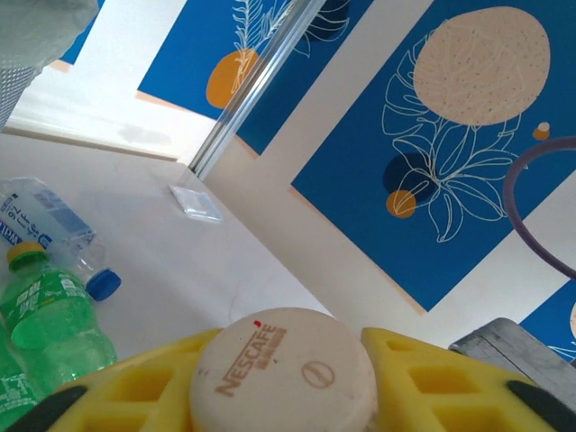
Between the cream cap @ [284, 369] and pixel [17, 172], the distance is 0.557 metres.
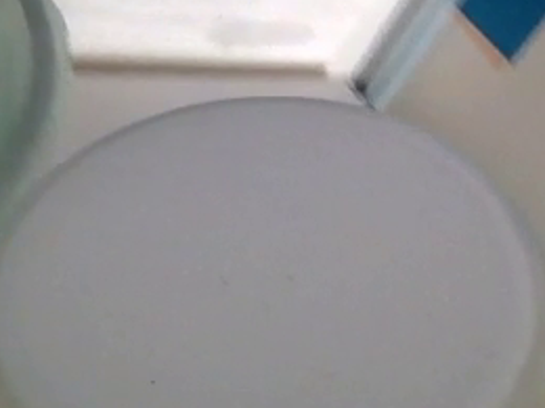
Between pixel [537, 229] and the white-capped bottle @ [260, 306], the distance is 0.851 metres.
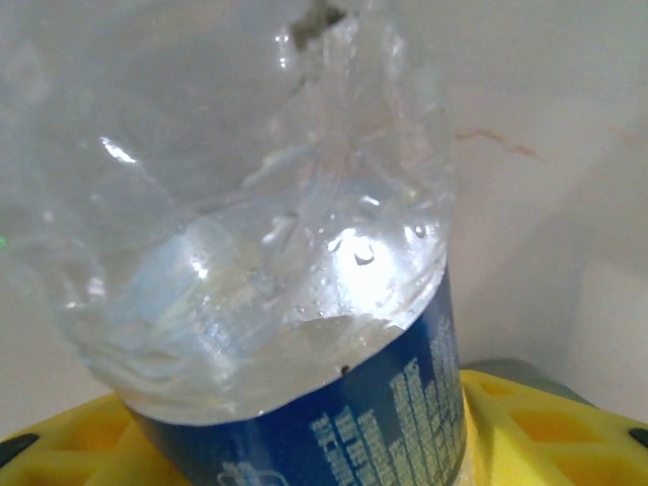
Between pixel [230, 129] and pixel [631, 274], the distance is 0.246 metres.
